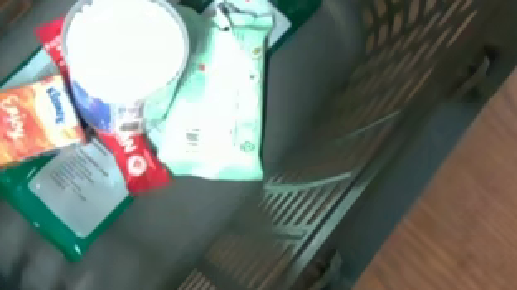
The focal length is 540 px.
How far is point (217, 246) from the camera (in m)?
0.403
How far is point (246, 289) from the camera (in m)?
0.248
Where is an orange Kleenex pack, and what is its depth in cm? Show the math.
Pixel: (22, 121)
Edge pixels: (13, 89), (32, 156)
Size in the image = √((32 - 13)² + (156 - 89)²) = 70 px
Real size ≈ 5.0 cm
Distance = focal length × real size / size in the image = 540 × 5.0 / 70 = 38.6 cm
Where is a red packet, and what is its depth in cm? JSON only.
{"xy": [148, 176], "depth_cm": 41.1}
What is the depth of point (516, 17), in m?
0.211
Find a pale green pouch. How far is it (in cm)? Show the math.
Pixel: (206, 140)
Edge pixels: (203, 177), (216, 15)
Size in the image = √((216 - 203)² + (177 - 15)²) = 163 px
Real size ≈ 12.9 cm
Distance = focal length × real size / size in the image = 540 × 12.9 / 163 = 42.7 cm
